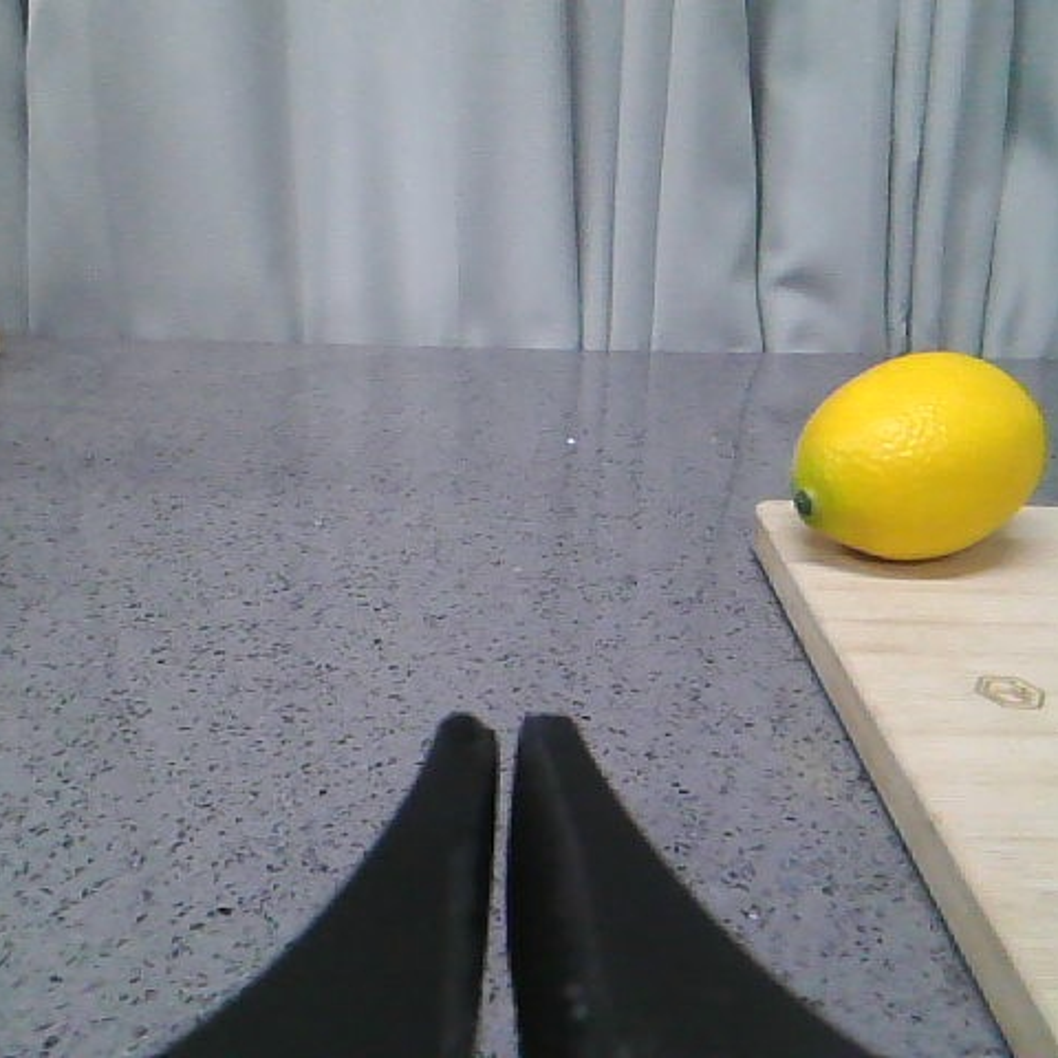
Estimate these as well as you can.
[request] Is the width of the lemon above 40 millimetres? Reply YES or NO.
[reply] YES.
